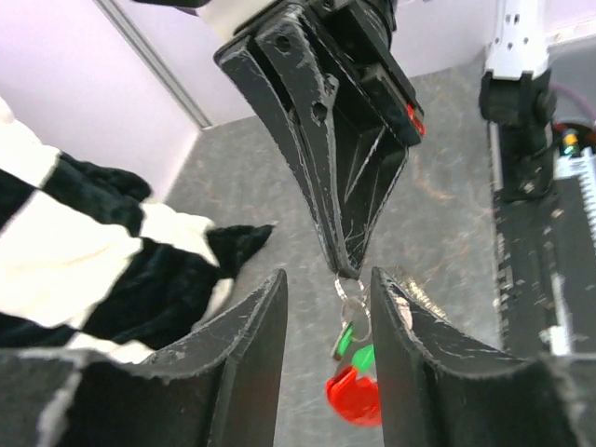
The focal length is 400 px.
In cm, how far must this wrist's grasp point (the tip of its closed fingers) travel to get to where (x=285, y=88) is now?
9.7

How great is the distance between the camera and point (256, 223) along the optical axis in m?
0.765

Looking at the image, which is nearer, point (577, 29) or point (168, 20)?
point (577, 29)

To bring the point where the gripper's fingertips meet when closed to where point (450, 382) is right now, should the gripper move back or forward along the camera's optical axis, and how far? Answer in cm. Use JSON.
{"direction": "back", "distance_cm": 10.2}

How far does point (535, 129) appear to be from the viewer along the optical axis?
0.518 metres

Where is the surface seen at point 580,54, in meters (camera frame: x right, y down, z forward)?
(0.484, -0.290, 0.646)

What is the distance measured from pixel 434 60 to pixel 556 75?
0.240m

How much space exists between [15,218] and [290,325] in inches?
14.61

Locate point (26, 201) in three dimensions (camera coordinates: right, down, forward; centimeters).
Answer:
(-33.0, -2.7, 51.8)

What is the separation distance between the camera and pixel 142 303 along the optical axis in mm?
561

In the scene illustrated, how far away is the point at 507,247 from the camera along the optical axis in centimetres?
50.6

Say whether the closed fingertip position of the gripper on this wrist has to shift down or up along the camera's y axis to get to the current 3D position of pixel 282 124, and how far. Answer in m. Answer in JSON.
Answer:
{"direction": "up", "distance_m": 0.067}

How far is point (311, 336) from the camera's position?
22.31 inches

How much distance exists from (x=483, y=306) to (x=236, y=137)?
70.9 centimetres

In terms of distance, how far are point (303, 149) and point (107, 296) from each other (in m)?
0.448

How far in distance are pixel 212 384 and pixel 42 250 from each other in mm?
547

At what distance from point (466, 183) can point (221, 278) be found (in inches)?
16.24

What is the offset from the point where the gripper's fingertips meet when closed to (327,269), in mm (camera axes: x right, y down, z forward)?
(36, 52, 476)

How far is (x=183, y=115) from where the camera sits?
1.085 metres

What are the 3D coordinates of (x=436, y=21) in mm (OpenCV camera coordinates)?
(265, -386, 747)

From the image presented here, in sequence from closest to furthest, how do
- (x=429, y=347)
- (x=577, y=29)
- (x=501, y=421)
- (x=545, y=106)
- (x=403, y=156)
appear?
(x=501, y=421)
(x=429, y=347)
(x=403, y=156)
(x=545, y=106)
(x=577, y=29)

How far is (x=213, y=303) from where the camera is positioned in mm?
633

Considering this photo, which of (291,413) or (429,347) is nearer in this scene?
(429,347)

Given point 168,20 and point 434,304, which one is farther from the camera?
point 168,20

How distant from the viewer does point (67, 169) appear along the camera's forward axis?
59.7cm

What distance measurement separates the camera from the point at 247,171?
0.881 metres

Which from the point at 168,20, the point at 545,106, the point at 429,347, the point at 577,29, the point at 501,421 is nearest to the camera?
the point at 501,421
